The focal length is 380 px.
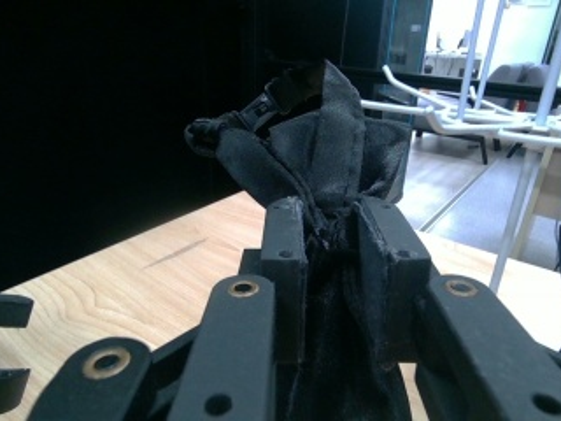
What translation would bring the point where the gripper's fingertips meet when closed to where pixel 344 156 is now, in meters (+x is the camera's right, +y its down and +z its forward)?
(0.005, -0.022, 0.001)

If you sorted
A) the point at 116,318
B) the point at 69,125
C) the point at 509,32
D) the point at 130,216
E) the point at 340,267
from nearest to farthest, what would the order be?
the point at 340,267, the point at 116,318, the point at 69,125, the point at 130,216, the point at 509,32

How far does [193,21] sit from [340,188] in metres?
1.290

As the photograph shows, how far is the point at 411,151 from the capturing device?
3.186 metres

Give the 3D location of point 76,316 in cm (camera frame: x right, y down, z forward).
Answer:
(-18.5, 9.7, 35.5)

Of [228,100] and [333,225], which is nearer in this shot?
[333,225]

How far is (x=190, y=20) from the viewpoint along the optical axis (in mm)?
1209

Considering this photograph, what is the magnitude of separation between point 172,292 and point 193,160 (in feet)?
3.420

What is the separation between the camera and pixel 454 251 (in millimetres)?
467

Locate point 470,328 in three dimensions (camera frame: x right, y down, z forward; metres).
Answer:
(0.030, 0.019, 0.059)

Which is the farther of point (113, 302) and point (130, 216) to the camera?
point (130, 216)

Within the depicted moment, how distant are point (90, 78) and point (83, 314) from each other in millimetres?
874

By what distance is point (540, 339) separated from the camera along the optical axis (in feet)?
1.083

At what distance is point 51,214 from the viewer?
105.8 centimetres

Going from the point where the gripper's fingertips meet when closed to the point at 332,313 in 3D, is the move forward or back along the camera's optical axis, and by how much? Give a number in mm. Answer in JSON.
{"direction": "back", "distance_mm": 21}

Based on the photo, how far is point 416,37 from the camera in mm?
1767

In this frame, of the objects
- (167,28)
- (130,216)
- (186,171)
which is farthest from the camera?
(186,171)

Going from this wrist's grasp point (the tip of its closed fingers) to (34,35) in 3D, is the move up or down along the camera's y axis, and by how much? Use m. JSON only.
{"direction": "up", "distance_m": 0.416}

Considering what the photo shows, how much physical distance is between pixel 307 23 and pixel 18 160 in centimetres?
94.9

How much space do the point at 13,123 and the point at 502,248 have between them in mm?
1071

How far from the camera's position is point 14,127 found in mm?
937

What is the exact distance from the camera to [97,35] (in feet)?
3.335

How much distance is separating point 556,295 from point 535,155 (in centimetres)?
27.3

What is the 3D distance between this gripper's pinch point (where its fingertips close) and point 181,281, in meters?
0.324

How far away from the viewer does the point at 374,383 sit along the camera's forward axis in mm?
86

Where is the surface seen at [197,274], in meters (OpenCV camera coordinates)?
(-0.089, 0.069, 0.417)

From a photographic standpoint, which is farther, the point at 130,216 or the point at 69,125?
the point at 130,216
